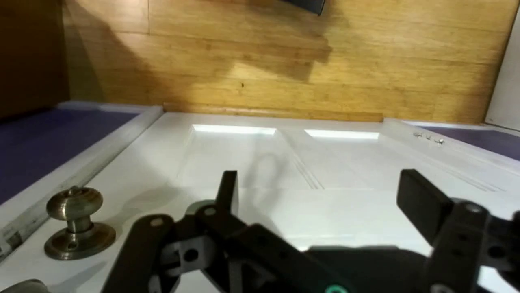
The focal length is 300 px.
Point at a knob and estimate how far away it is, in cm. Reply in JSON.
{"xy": [80, 225], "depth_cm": 32.3}
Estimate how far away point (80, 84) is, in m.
1.132
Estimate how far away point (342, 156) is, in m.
0.776
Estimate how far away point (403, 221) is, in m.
0.441
